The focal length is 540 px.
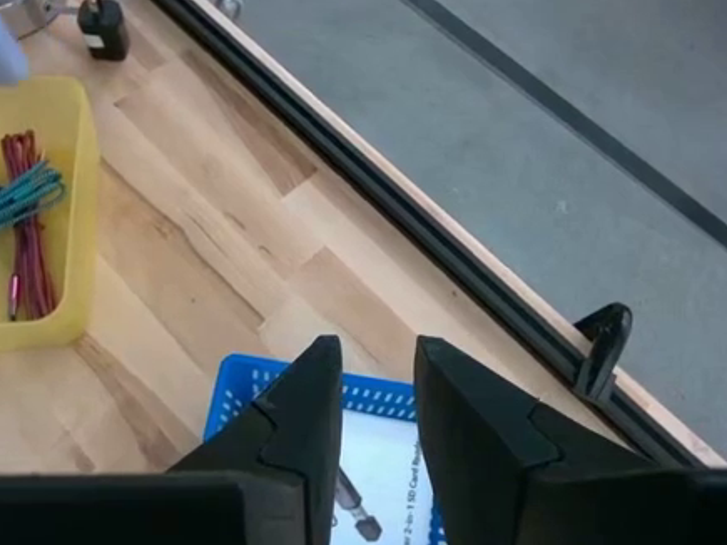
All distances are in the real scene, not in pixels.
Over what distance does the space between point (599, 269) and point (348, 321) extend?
1223 millimetres

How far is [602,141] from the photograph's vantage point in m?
1.638

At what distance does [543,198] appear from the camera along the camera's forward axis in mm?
1521

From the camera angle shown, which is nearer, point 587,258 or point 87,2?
point 87,2

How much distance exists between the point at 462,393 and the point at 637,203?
1675 mm

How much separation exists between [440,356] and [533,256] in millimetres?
1407

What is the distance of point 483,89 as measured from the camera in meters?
1.653

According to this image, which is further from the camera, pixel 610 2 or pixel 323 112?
pixel 610 2

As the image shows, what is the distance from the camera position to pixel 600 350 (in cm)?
38.7

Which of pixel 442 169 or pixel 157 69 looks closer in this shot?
pixel 157 69

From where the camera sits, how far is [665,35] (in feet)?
6.147

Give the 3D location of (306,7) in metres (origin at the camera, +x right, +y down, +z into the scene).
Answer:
(-0.178, -0.824, 1.683)

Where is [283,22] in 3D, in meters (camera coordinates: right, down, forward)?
(-0.246, -0.761, 1.645)

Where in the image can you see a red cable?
(22, 248)

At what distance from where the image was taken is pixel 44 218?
392 mm

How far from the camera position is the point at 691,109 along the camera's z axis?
1.748m

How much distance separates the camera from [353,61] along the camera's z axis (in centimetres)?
162.0

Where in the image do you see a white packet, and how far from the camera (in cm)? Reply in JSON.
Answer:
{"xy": [373, 517], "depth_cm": 31.6}

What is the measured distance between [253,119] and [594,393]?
1.117 feet
